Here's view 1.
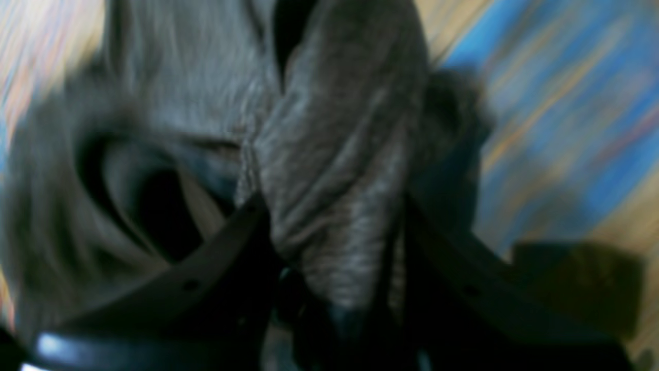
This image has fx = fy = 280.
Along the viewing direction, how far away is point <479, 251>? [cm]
12.7 cm
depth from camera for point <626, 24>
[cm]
11.4 cm
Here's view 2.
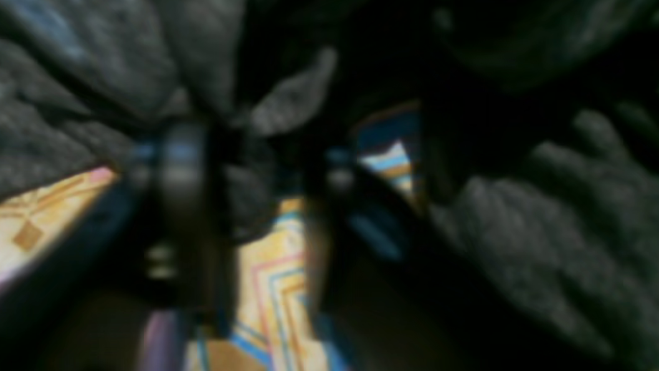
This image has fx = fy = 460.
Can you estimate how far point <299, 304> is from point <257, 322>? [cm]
1.3 cm
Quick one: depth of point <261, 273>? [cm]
12.8 cm
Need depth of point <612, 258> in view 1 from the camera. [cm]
11.2 cm
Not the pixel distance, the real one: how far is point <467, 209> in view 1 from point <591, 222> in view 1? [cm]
4.8 cm
